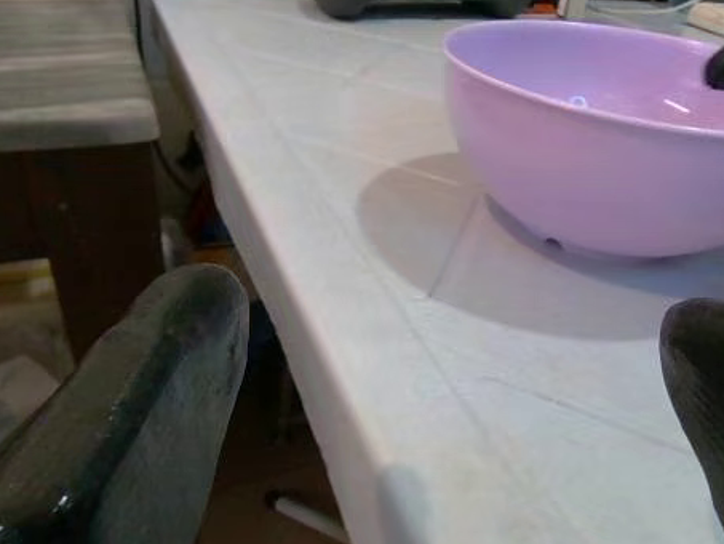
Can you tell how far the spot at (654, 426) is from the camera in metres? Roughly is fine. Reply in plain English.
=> The depth is 0.18 m.
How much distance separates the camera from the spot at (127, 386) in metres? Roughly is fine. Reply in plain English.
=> Close to 0.07 m.
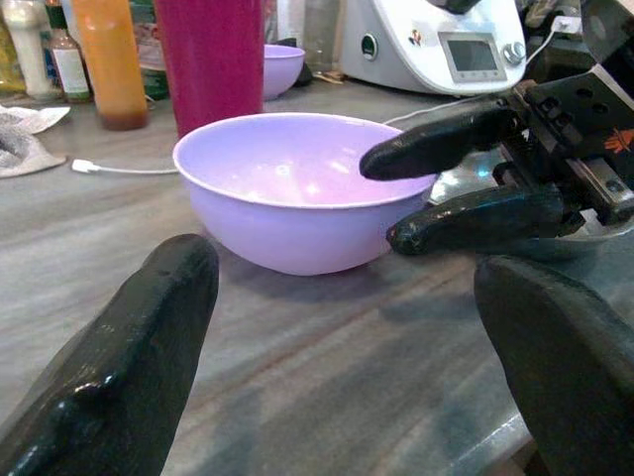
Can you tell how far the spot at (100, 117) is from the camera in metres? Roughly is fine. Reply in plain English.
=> The depth is 0.43 m.
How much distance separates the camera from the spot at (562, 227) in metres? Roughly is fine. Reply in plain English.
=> Close to 0.17 m.
